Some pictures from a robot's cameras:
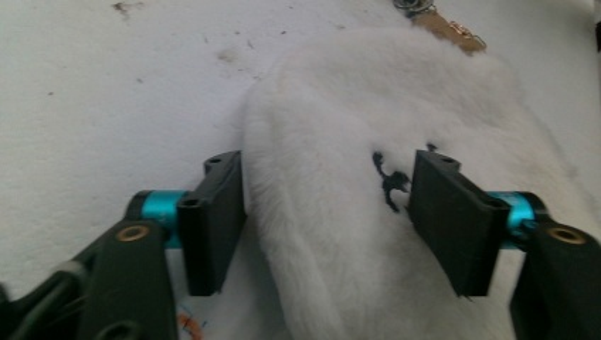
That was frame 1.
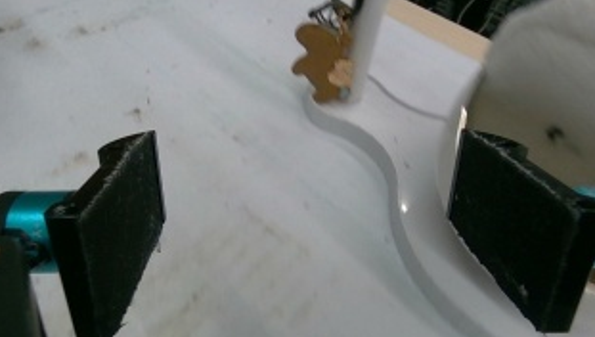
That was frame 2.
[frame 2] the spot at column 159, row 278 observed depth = 21 cm
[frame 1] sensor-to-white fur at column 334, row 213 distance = 9 cm
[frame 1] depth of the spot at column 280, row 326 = 8 cm
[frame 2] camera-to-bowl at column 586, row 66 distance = 15 cm
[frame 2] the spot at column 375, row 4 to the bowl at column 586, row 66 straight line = 12 cm
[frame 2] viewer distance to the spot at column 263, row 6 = 39 cm
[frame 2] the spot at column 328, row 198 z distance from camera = 25 cm
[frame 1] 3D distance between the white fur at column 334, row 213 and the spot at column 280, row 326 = 4 cm
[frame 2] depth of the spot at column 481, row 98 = 19 cm
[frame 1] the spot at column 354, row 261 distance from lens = 9 cm
